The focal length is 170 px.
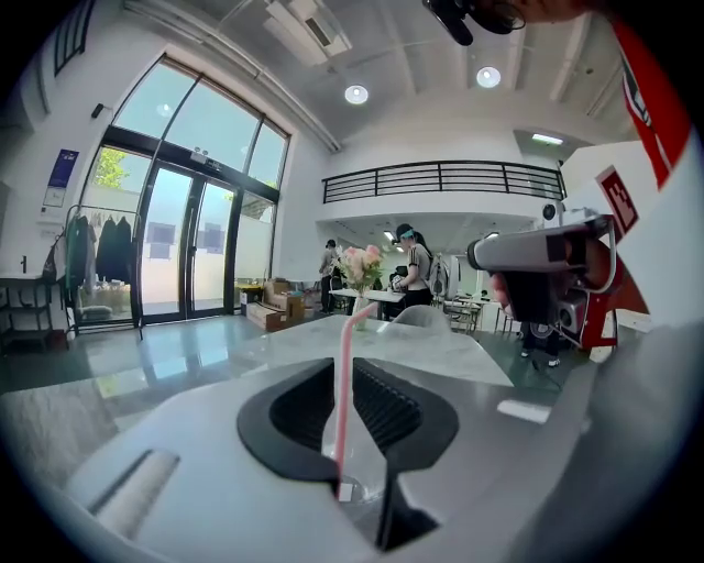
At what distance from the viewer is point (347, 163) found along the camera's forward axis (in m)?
4.125

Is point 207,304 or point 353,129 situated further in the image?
point 353,129

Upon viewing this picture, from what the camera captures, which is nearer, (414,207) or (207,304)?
(207,304)

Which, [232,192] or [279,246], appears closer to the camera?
[232,192]

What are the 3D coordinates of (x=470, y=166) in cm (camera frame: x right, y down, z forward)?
(270.5, -251.1, 280.8)

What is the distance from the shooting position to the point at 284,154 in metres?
3.368

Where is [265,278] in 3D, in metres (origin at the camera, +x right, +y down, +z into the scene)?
(-1.851, 0.004, 3.458)

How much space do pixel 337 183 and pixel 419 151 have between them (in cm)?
231.4

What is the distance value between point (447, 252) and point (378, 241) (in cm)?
364.4

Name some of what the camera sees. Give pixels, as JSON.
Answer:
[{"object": "straw", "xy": [348, 341]}, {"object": "clear cup", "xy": [358, 486]}]

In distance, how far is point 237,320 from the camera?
8.214ft

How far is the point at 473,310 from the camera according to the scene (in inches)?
123.66

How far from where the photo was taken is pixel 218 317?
2485 millimetres

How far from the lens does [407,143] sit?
3.360 meters

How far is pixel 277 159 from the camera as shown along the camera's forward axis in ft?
10.832

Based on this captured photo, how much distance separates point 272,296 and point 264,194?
7.088 feet

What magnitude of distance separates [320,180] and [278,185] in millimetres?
1348

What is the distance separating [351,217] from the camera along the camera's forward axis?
13.248ft
